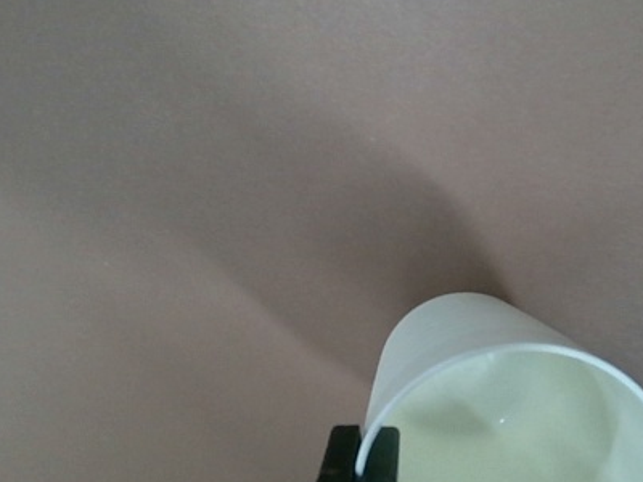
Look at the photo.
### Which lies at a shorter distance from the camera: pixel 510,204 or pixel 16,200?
Pixel 510,204.

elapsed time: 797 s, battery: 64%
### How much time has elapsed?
797 s

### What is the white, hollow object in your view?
It looks like a white cup.

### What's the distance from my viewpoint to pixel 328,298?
22.8 centimetres.

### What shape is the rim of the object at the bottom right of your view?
The rim is round.

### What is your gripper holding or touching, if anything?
The rim of a white cup.

